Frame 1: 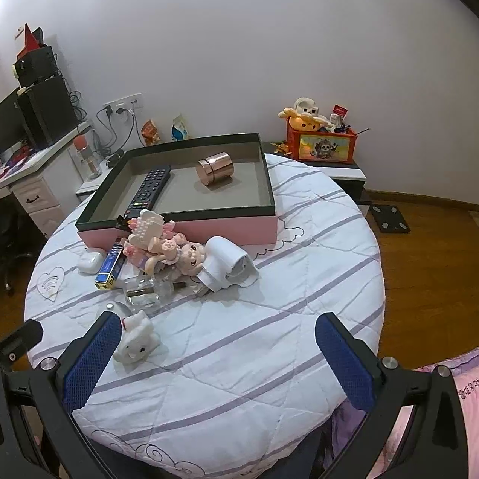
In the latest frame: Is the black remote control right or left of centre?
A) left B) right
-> A
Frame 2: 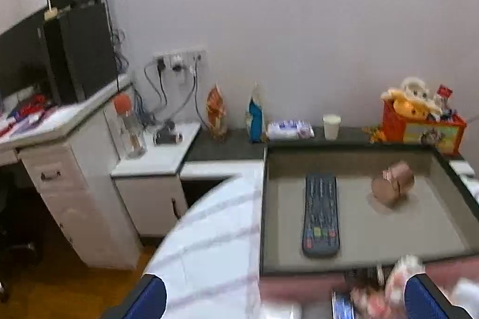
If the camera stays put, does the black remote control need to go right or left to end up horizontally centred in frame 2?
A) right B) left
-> B
